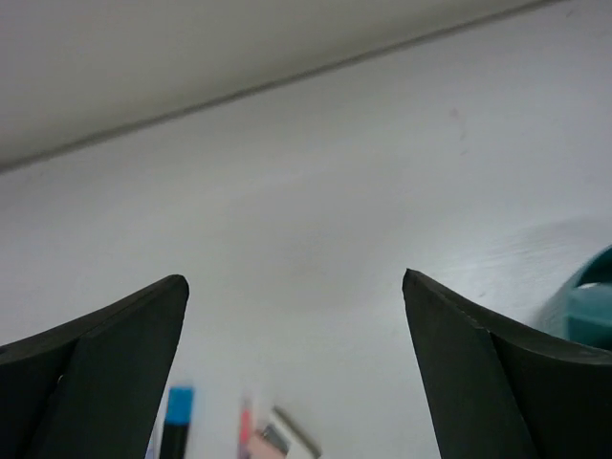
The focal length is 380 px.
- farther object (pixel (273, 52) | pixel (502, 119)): pixel (273, 52)
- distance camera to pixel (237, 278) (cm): 42
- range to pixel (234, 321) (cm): 40
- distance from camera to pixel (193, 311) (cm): 42
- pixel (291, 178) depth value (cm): 45
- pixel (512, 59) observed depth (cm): 42
